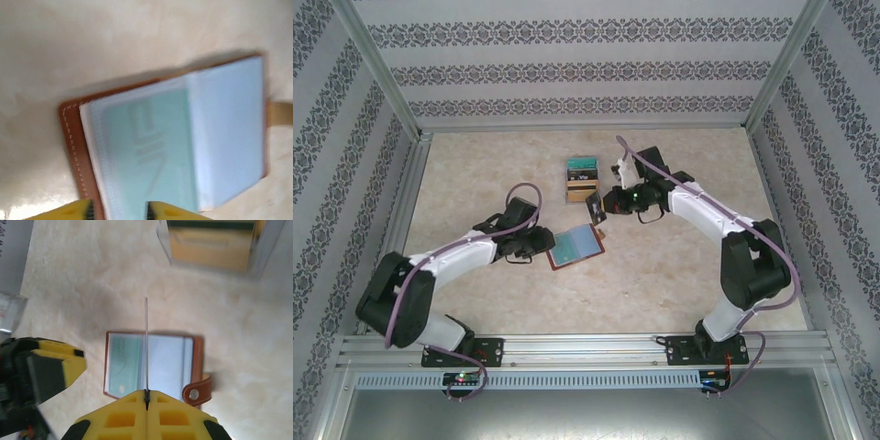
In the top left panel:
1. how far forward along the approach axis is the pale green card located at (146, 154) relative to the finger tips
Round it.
About 0.04 m.
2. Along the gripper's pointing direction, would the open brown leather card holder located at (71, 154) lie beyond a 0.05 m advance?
No.
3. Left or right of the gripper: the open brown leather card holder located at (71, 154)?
Left.
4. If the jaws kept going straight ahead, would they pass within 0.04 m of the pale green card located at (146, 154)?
Yes.
